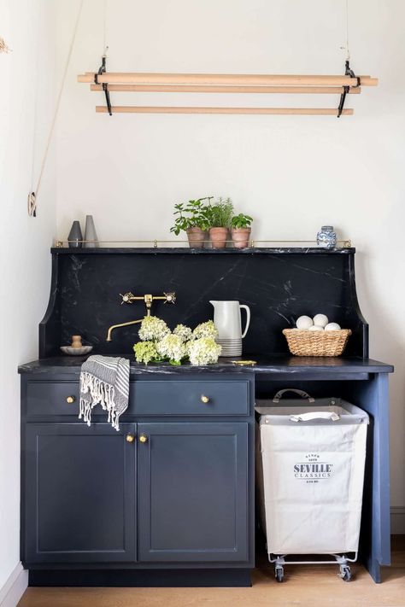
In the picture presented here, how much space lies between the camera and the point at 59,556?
2457 mm

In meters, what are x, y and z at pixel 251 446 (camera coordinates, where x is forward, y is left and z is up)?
(2.50, -0.20, -0.60)

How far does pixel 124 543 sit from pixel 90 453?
0.40 m

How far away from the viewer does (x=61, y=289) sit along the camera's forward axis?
3092 millimetres

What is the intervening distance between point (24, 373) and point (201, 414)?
747 mm

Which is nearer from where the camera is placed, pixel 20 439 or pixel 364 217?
pixel 20 439

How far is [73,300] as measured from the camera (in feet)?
10.2

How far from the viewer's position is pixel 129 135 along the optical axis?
10.2 ft

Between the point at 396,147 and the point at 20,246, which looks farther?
the point at 396,147

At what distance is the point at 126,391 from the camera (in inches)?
96.0

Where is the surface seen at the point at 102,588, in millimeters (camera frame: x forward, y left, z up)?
(2527, 420, -1205)

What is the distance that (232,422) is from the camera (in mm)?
2494

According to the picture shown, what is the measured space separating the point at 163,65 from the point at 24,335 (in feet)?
5.21

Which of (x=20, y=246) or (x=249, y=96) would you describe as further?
(x=249, y=96)

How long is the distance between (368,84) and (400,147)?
0.54 m

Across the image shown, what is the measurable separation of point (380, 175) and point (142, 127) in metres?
1.28

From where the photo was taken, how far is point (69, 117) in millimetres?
3115

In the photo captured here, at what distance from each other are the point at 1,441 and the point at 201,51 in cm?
217

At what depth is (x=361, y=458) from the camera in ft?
8.39

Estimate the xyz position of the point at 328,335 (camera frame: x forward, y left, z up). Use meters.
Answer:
(2.84, -0.60, -0.15)

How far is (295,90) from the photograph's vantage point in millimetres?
2807
